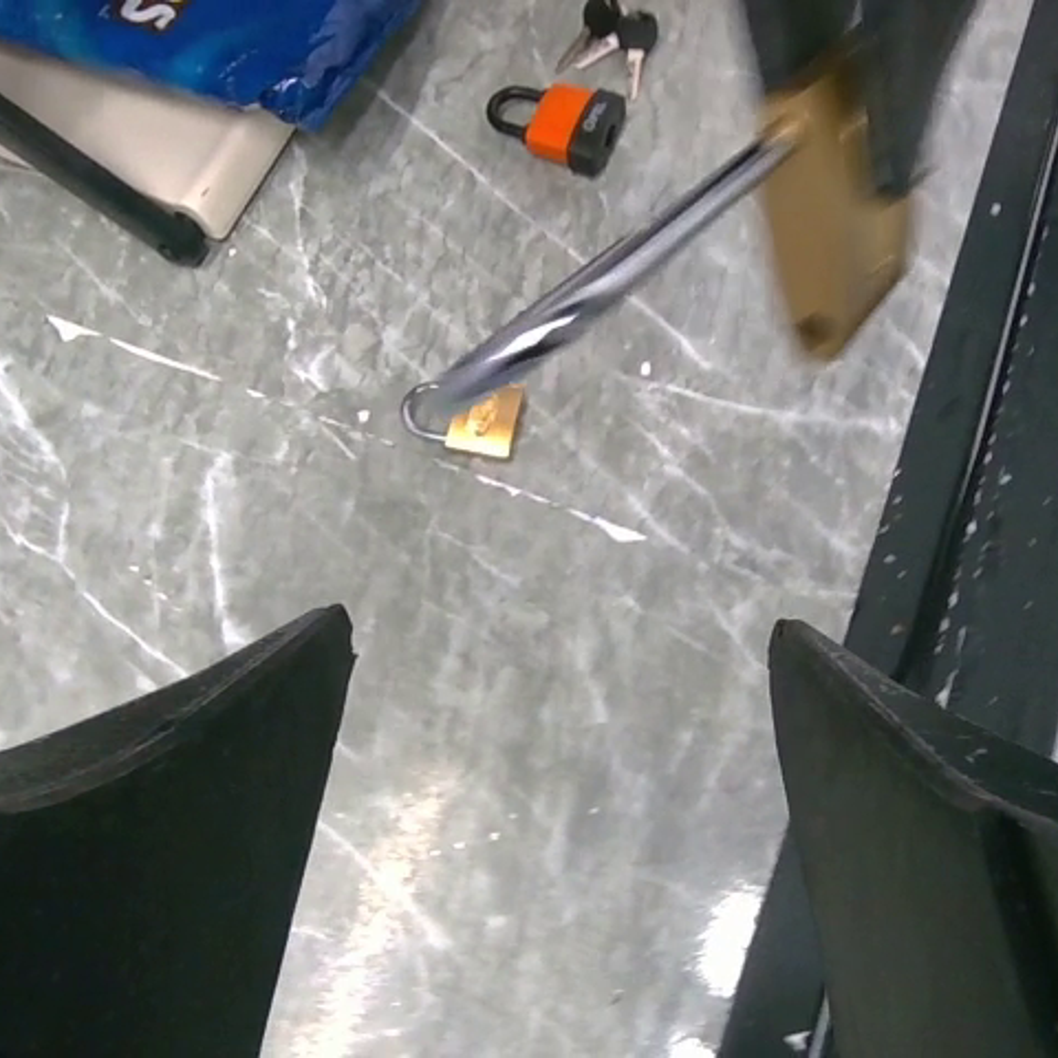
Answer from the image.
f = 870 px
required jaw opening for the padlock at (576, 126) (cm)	4.3
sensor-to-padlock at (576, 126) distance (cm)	45.4
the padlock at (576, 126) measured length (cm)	7.6
